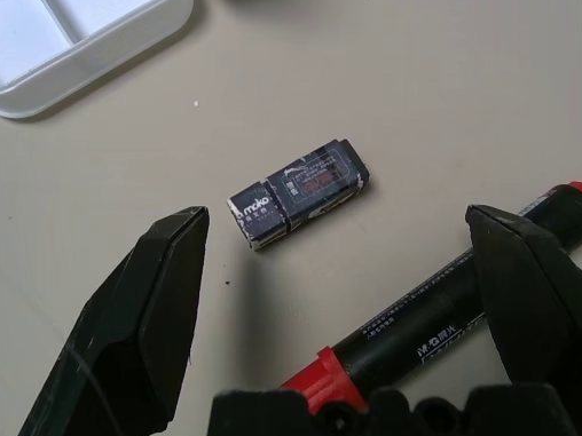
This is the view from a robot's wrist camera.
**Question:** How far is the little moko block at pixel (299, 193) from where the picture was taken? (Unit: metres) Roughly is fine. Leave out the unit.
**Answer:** 0.14

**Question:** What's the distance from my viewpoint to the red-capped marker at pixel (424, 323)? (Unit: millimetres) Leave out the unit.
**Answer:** 126

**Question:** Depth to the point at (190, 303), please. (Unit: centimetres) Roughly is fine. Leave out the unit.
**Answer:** 11

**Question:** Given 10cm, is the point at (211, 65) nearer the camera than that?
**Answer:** No

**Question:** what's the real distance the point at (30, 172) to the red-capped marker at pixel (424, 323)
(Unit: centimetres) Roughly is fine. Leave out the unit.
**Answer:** 13

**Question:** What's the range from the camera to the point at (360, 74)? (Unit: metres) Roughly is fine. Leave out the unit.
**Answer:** 0.15

